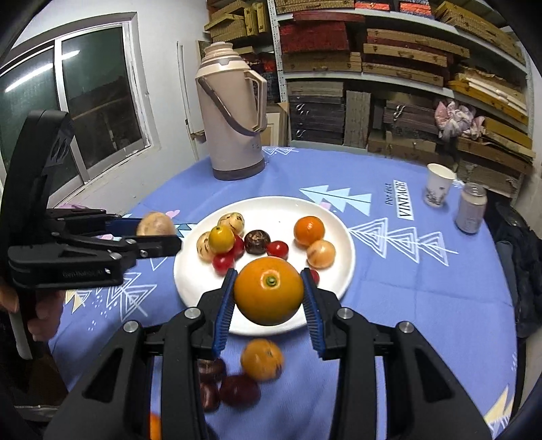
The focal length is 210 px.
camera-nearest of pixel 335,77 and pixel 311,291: pixel 311,291
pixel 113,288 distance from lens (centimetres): 28.6
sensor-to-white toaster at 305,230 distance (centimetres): can't see any white toaster
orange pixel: 269,290
